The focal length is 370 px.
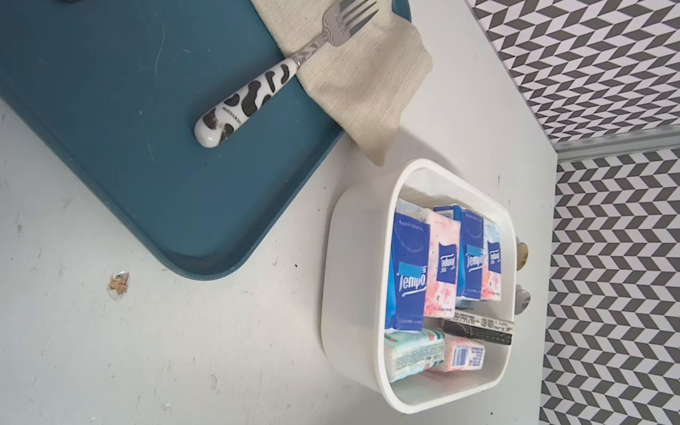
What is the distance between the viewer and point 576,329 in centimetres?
80.6

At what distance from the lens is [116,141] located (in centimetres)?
17.1

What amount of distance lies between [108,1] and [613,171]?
37.18 inches

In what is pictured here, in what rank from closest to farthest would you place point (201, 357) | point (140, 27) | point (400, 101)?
point (140, 27), point (201, 357), point (400, 101)

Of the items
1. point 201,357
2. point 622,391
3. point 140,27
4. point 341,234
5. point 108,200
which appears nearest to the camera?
point 108,200

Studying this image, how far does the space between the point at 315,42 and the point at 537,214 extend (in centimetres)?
63.9

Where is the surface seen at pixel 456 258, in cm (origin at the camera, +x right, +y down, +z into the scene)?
(9.5, 3.7, 32.5)

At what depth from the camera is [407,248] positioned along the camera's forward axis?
26.6cm

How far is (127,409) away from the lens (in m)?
0.17

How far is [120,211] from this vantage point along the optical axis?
0.539 feet

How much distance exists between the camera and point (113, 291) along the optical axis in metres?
0.17

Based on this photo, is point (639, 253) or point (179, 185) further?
point (639, 253)

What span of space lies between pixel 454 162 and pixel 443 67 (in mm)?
107

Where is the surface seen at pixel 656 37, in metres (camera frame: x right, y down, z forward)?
(0.433, -0.227, 0.585)

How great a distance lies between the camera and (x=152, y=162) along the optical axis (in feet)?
0.61

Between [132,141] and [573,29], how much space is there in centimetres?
62.4

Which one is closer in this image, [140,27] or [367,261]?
[140,27]

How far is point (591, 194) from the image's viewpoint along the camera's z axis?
2.798 feet

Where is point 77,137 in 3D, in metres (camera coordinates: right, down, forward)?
(-0.120, -0.032, 0.158)

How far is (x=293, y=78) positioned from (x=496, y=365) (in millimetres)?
336

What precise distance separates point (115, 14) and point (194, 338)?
6.47 inches

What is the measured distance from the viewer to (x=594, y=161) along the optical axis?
2.832 ft

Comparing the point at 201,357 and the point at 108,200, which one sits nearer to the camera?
the point at 108,200
